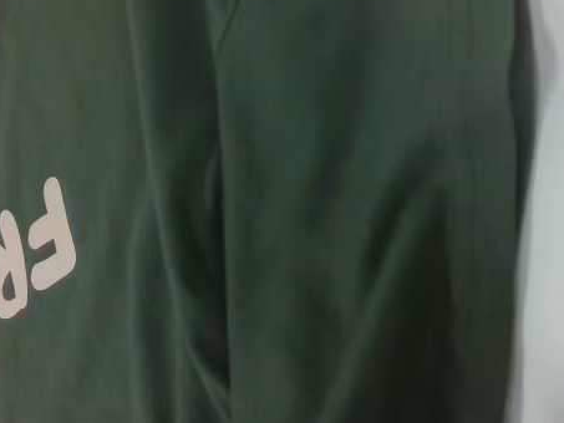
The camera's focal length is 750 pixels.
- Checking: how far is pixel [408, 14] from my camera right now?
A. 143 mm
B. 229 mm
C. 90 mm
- B
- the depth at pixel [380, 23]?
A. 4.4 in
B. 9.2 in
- B
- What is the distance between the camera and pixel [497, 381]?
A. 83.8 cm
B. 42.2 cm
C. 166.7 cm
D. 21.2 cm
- D
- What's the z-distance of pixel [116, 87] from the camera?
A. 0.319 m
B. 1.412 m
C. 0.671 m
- A
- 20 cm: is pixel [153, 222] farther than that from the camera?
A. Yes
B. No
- A
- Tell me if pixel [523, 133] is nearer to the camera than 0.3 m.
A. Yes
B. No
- A
